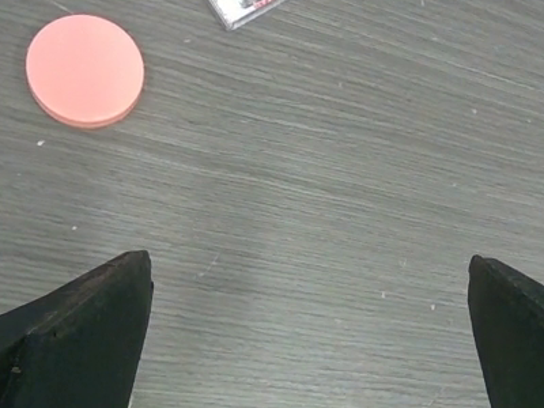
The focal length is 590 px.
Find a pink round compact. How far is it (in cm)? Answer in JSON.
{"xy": [83, 57], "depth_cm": 28.8}
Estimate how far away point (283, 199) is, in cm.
33.3
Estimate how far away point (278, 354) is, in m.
0.32
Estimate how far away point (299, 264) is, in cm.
33.2
